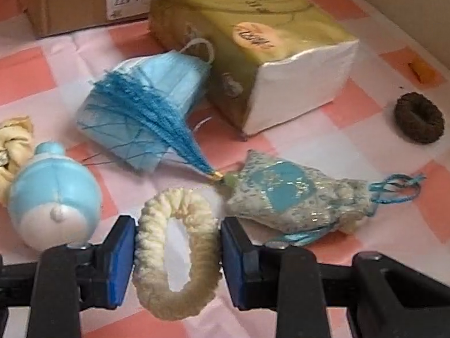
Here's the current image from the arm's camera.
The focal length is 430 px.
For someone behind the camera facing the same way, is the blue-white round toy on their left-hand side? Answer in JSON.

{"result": "yes"}

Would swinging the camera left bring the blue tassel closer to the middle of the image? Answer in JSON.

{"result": "yes"}

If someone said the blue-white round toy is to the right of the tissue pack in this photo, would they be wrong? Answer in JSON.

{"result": "yes"}

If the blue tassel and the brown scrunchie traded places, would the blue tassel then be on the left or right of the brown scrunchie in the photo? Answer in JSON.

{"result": "right"}

